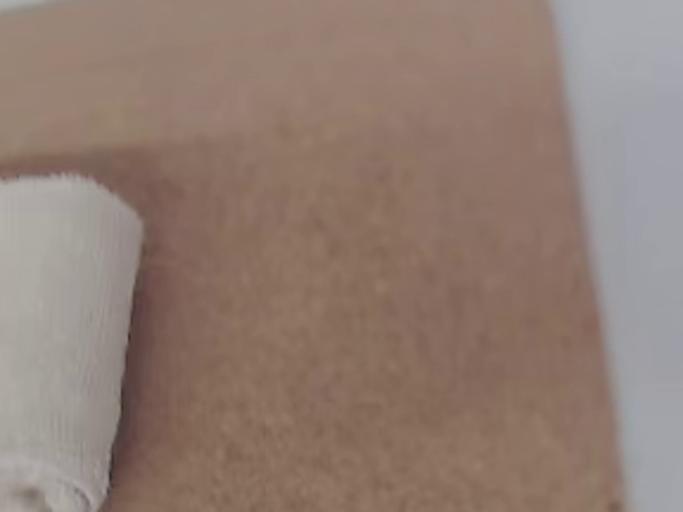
Prompt: Is the gap between the camera and the surface at (629, 354) smaller than 70 centimetres? Return a boolean.
Response: True

Prompt: Distance between the surface at (596, 273) and the surface at (115, 141) please
Response: Roughly 16.6 centimetres.

Prompt: Work out how far the surface at (115, 141) is from the camera's viewpoint.
Response: Roughly 42.6 centimetres.

Prompt: How far does the camera sit from the surface at (354, 242)?
Response: Roughly 38.0 centimetres.

Prompt: Does the surface at (364, 378) fall at a range of less than 14 centimetres from the camera? Return a boolean.
Response: False

